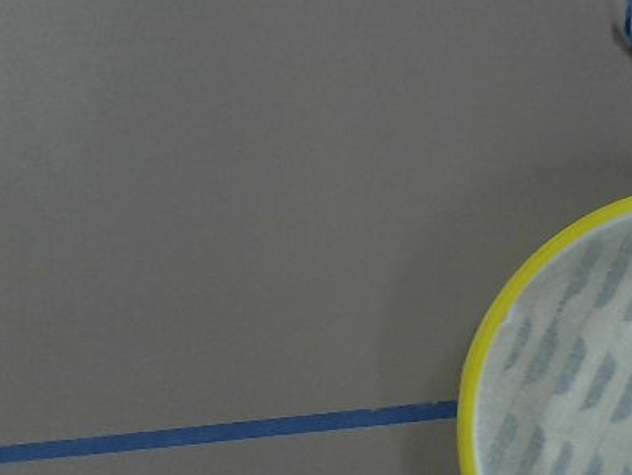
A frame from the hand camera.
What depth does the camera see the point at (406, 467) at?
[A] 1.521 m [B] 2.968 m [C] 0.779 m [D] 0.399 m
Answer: D
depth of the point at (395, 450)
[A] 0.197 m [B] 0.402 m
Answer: B
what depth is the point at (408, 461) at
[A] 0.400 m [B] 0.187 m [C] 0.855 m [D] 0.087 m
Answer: A
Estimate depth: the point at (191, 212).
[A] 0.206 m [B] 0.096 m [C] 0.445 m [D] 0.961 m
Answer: C
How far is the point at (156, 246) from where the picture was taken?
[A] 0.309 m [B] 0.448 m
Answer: B
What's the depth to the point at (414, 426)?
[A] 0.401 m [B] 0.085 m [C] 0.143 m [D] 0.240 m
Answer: A
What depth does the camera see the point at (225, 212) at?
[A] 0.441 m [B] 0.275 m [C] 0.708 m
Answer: A
